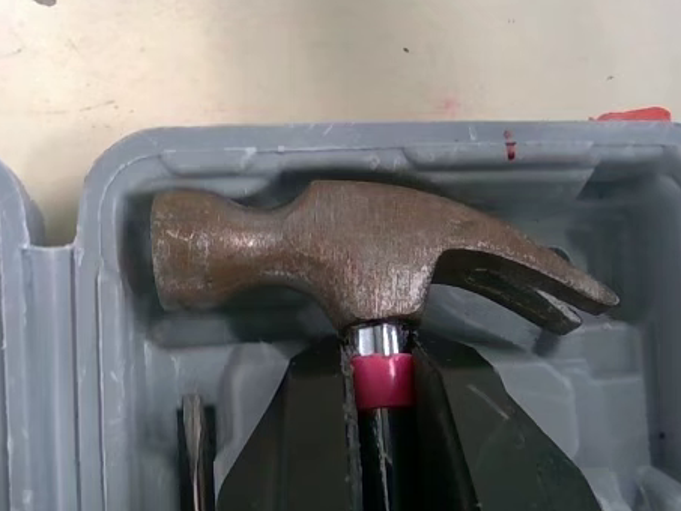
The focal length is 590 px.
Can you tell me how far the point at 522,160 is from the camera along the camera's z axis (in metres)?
0.107

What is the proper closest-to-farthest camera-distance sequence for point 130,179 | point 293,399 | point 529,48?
point 293,399 → point 130,179 → point 529,48

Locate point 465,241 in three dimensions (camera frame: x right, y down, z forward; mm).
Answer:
(20, -2, 95)

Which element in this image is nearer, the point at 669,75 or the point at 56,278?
the point at 56,278

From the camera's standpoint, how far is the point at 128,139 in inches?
4.01

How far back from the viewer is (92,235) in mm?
99

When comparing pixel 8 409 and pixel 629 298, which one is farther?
pixel 629 298

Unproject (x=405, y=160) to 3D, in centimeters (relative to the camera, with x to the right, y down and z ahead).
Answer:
(1.1, -1.7, 10.5)

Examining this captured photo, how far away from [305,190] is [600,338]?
0.065 m

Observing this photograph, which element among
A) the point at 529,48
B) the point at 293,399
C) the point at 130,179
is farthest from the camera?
the point at 529,48

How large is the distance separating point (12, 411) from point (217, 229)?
0.148 ft

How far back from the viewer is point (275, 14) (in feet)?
0.419

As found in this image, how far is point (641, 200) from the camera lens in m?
0.116

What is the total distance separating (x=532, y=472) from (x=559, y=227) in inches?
2.57

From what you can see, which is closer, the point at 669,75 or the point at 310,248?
the point at 310,248

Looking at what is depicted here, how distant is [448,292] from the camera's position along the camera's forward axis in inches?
4.53

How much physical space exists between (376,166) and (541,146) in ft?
0.096

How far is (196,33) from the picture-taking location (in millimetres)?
126

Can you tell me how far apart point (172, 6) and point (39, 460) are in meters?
0.093

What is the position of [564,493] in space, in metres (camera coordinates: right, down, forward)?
(0.024, 0.026, 0.063)

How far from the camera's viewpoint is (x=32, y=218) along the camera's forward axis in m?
0.101

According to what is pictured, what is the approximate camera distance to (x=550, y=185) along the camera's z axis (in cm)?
11.2

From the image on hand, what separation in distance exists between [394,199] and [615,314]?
5.5cm
